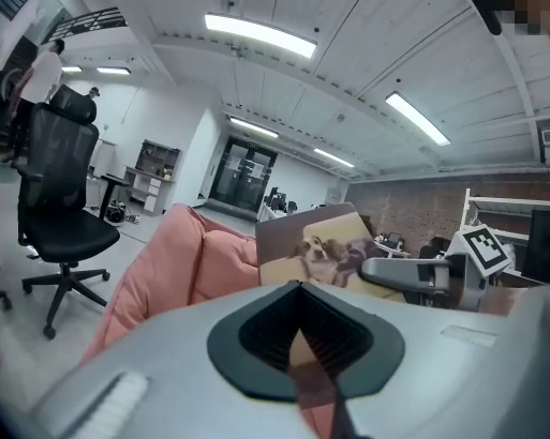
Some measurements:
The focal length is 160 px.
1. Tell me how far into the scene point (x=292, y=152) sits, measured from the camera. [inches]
184in
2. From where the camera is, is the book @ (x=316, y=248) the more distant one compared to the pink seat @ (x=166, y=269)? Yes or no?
no
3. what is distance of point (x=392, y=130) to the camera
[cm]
217cm
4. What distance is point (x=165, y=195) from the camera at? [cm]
304cm
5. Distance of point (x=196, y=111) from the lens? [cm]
287cm
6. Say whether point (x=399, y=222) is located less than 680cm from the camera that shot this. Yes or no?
yes
